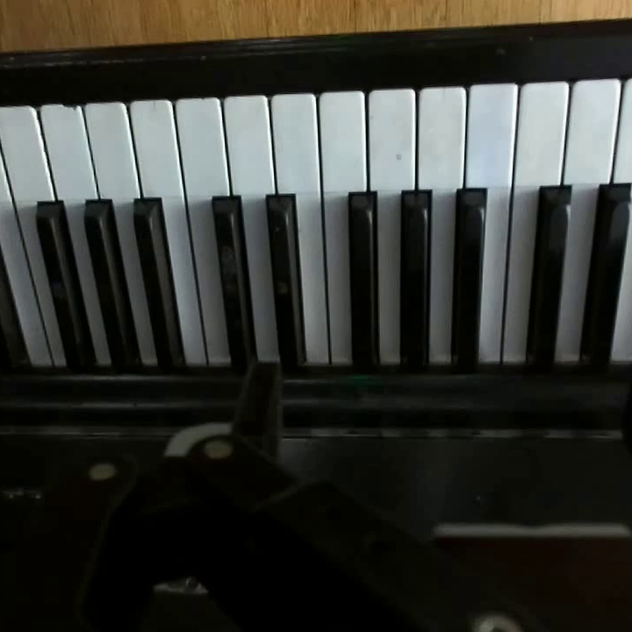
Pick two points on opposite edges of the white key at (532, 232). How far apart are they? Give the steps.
Actual size: about 14.3 cm
Edges: (522, 361), (545, 82)
Size in pixels = sqrt((545 - 522)^2 + (361 - 82)^2) = 280 px
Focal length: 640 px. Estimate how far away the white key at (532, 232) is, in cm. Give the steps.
Depth = focal length * actual size / size in pixels = 640 * 14.3 / 280 = 32.7 cm
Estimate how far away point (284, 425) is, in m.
0.349
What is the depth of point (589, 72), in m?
0.307
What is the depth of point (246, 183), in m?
0.328
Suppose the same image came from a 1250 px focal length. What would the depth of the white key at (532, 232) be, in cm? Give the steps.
Depth = focal length * actual size / size in pixels = 1250 * 14.3 / 280 = 63.8 cm
